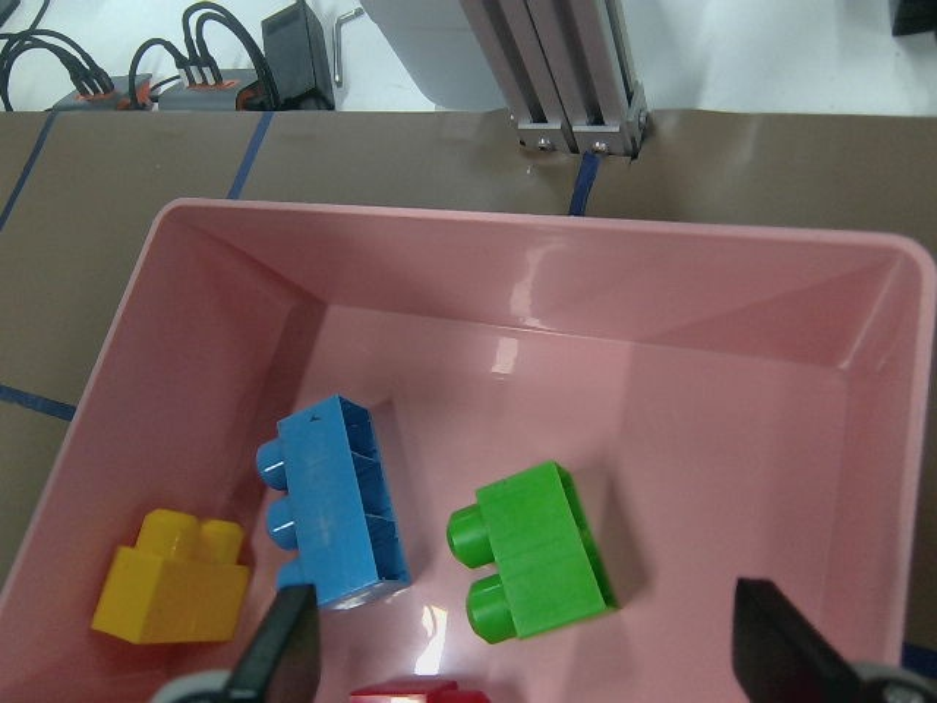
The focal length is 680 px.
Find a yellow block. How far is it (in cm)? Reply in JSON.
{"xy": [173, 586], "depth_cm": 31.3}
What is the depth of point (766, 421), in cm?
29.5
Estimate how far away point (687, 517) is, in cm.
29.4
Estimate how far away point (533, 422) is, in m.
0.33
